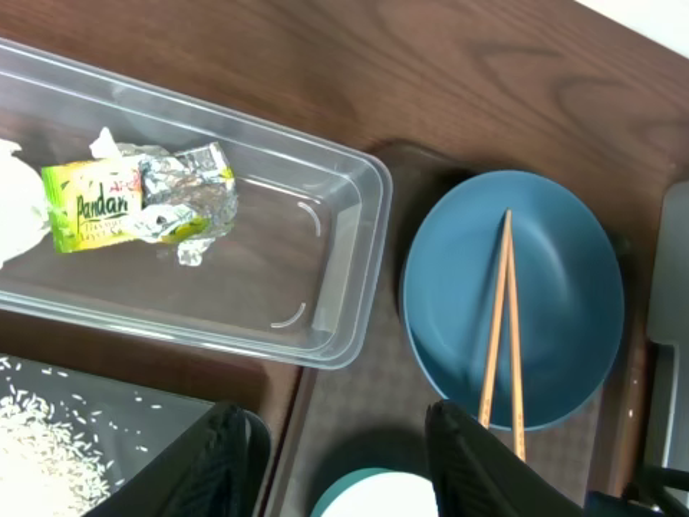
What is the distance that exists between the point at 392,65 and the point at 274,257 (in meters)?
0.200

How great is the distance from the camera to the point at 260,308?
355 millimetres

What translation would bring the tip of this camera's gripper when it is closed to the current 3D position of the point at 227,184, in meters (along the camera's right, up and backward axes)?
(-0.067, 0.078, -0.183)

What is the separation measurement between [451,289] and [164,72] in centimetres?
28.8

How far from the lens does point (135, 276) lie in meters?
0.330

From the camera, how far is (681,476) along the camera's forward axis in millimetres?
273

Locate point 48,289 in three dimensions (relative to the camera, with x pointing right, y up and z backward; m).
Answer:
(-0.204, -0.021, -0.313)

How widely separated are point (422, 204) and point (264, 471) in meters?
0.245

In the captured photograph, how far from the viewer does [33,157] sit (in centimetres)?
31.7

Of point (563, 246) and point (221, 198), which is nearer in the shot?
point (221, 198)

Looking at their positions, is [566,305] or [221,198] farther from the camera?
[566,305]

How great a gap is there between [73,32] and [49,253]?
0.164 m

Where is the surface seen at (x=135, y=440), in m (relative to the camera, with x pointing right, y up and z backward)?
(-0.146, -0.126, -0.318)

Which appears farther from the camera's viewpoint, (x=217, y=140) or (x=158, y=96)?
(x=217, y=140)

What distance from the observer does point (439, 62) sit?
42.4cm

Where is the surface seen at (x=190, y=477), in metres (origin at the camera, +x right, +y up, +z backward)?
(-0.021, -0.030, -0.063)

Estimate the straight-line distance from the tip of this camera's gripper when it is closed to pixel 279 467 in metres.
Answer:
0.278

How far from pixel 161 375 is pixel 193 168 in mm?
151

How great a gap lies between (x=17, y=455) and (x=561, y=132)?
0.519 metres

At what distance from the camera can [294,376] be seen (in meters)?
0.357

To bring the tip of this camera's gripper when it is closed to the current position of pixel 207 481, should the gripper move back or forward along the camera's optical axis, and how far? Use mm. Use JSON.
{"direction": "back", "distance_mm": 25}

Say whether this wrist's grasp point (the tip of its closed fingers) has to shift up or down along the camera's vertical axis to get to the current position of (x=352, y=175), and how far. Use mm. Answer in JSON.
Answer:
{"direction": "up", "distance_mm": 88}

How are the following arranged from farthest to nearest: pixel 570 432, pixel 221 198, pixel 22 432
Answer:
pixel 570 432
pixel 22 432
pixel 221 198

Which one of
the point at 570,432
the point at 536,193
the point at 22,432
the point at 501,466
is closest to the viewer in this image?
the point at 501,466

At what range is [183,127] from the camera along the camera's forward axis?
0.282 metres

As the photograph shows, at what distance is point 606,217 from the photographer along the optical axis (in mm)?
463

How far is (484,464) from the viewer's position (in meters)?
0.067
